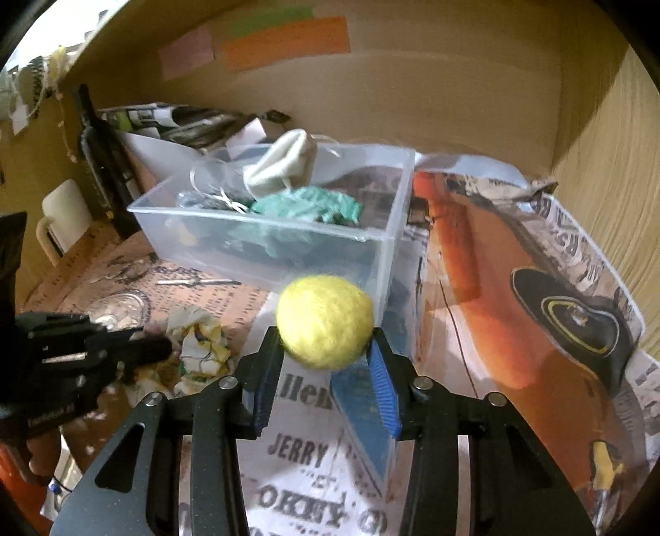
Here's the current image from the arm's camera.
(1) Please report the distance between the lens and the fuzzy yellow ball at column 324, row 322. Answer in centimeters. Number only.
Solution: 9.5
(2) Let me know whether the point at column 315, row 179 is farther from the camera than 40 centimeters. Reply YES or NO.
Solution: NO.
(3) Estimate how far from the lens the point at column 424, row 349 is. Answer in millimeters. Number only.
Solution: 149
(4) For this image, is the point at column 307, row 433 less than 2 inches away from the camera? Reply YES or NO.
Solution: NO.
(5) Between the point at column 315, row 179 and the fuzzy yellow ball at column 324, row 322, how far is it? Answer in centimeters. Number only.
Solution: 27.5
